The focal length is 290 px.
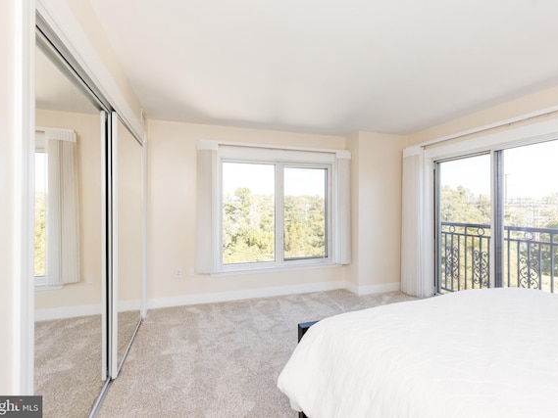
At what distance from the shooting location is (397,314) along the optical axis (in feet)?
4.96

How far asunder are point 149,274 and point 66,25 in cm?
294

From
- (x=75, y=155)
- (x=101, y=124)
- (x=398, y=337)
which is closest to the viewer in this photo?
(x=398, y=337)

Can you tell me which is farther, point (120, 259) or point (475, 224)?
point (475, 224)

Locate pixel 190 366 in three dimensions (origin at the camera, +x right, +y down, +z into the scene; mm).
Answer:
(-686, 1236, 2279)

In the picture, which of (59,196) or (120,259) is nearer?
(59,196)

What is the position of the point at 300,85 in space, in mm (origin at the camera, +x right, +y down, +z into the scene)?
(200, -1118, 2596)

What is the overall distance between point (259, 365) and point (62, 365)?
1352 mm

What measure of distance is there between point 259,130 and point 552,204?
3.35 meters

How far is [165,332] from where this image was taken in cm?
291

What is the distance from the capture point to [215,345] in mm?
2631

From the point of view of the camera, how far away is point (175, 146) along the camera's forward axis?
3.71 m

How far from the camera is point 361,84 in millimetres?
2554

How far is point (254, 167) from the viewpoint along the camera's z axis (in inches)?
160

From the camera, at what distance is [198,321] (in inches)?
125

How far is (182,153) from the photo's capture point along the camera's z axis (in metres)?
3.74

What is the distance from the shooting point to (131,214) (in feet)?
8.79

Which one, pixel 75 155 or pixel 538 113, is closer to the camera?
pixel 75 155

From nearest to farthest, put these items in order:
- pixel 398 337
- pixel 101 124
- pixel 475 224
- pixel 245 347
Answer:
pixel 398 337
pixel 101 124
pixel 245 347
pixel 475 224

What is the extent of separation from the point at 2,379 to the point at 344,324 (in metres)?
1.26

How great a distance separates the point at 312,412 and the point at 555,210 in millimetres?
2938

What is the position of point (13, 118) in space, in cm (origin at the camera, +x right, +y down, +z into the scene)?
(-77, -26, 87)

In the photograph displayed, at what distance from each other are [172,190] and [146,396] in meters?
2.36
